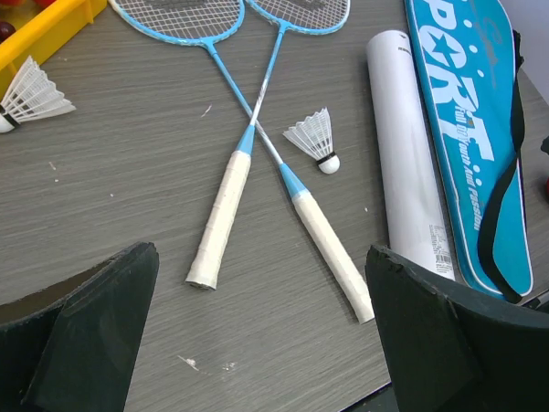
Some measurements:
what depth is the spot at pixel 14,5 at
0.382 meters

The spot at pixel 195,293: more than 0.2 meters from the lens or not?
Yes

The spot at pixel 117,98 is how far from the camera?
0.420 meters

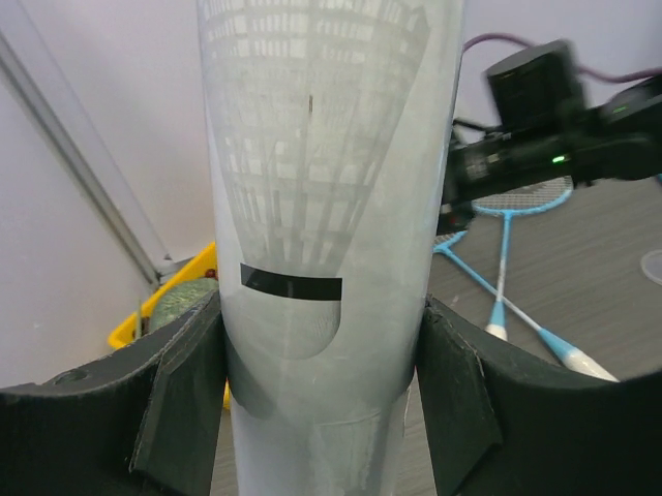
what depth is the spot at pixel 588,65 at
0.825 meters

The spot at pixel 425,50: more than 0.14 meters from the lens or not?
No

The spot at pixel 156,85 is how far from the camera?
0.658 meters

